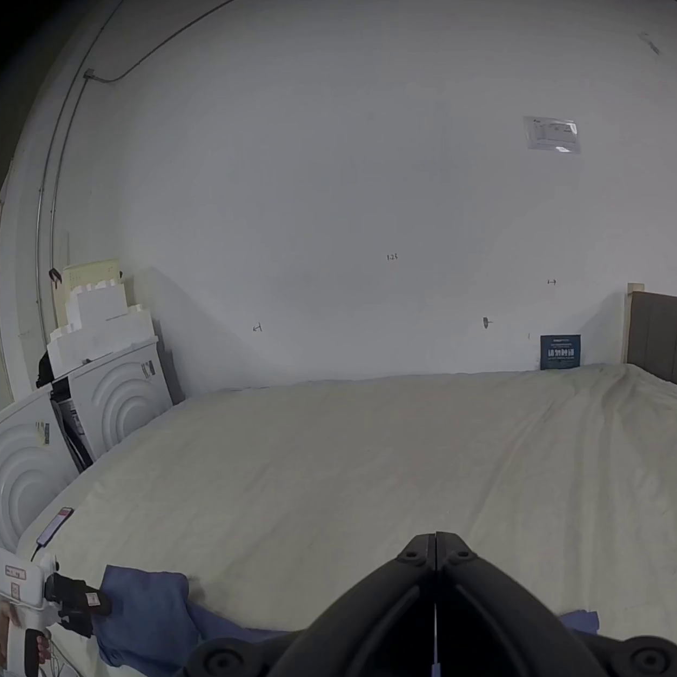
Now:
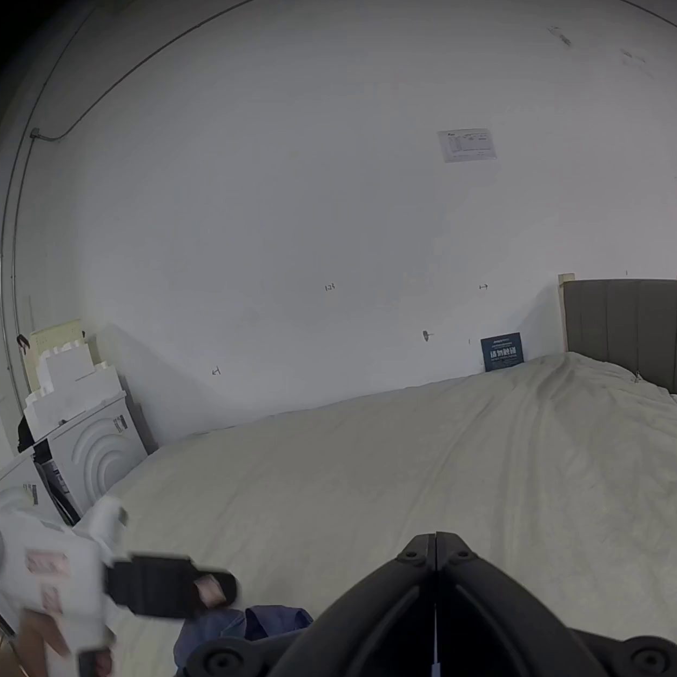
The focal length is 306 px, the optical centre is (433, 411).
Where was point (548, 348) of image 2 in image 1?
[606, 355]
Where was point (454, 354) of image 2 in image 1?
[511, 347]
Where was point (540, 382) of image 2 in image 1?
[604, 392]
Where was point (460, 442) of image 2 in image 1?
[525, 443]
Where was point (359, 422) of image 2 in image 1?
[409, 403]
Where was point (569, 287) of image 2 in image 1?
[638, 297]
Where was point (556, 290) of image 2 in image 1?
[623, 298]
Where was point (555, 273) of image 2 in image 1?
[625, 282]
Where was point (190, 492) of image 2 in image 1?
[217, 453]
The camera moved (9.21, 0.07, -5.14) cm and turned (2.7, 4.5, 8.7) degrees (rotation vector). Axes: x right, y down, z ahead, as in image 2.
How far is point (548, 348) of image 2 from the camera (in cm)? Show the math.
Match in image 1: (606, 355)
Lens distortion: too large to triangulate
Depth by eye: about 129.0 cm
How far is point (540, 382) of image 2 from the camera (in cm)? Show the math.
Match in image 1: (604, 392)
Lens distortion: too large to triangulate
Depth by eye: about 89.5 cm
